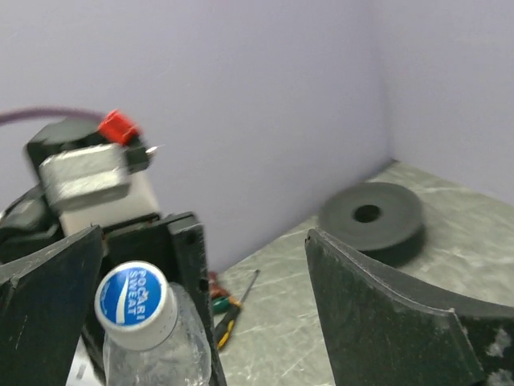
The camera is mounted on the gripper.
Considering only width, is the cap near (135, 301) too wide to pass between fingers opened to 0.67 inches? Answer in JSON.
Answer: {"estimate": true}
Where the bottle near (156, 346) currently is, that's where the black round disc near (371, 215) should go; what's the move in the camera's left/right, up/down and forward/back directions? I need it in inches. Positive means right and down and forward. Answer in JSON.
Answer: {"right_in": -13.5, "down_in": 0.6, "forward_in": -22.3}
Pretend the robot grabs the black round disc and brings it to the cap near (135, 301). Does the gripper carry it left or right in the frame? Answer in JSON.
Answer: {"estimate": "left"}
To get the black round disc over to the cap near (135, 301), would it have to move closer to the camera or farther from the camera? Answer in JSON.
Answer: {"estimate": "closer"}
